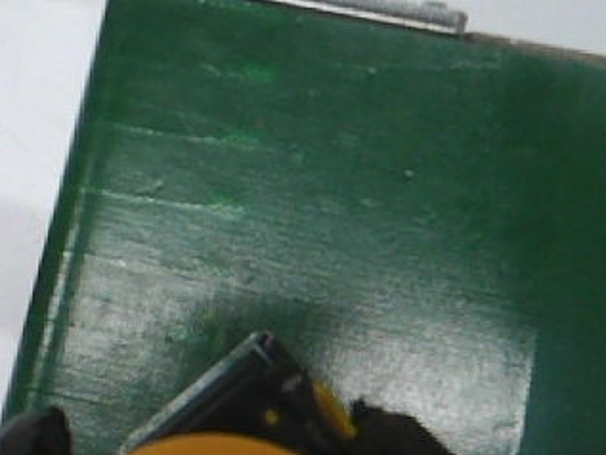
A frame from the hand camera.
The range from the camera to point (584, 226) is 8 inches.
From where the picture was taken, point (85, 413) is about 8 inches away.
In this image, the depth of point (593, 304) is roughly 8 inches.
